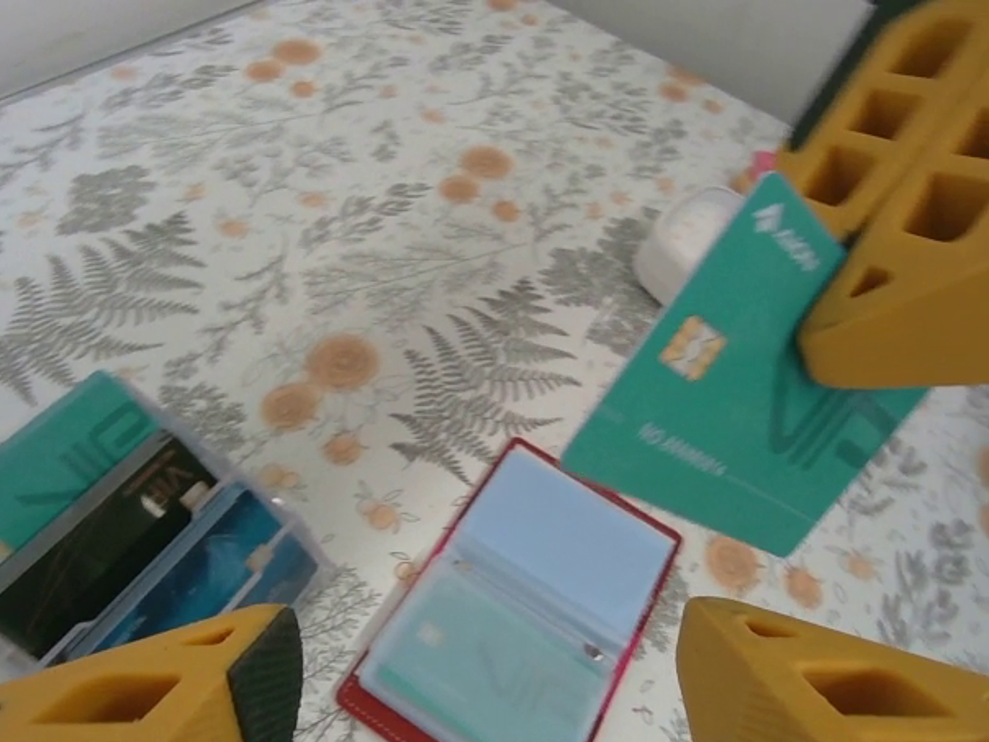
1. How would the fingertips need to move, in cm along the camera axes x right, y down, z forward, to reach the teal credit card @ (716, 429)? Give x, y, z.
(4.1, -2.8, 2.0)
